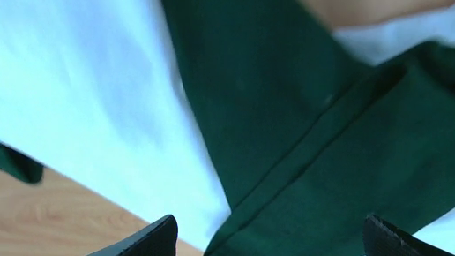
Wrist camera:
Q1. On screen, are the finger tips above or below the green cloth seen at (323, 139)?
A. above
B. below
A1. B. below

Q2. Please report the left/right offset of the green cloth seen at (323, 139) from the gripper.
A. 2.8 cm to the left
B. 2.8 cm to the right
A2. B. 2.8 cm to the right

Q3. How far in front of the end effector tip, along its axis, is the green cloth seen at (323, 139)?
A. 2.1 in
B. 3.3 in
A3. A. 2.1 in

